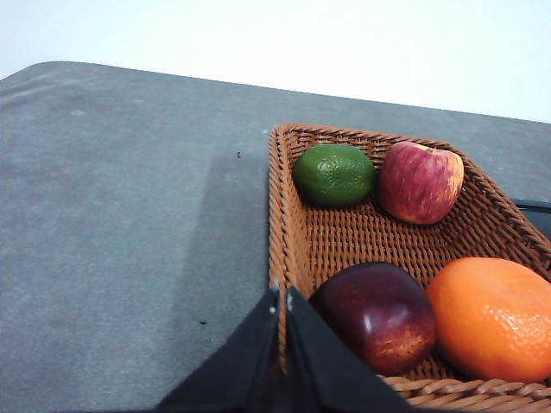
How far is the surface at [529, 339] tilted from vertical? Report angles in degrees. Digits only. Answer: 46
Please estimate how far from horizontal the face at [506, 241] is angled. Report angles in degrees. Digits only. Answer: 65
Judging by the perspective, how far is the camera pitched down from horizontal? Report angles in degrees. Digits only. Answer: 33
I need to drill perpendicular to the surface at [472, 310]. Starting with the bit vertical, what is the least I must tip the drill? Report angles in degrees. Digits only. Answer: 45
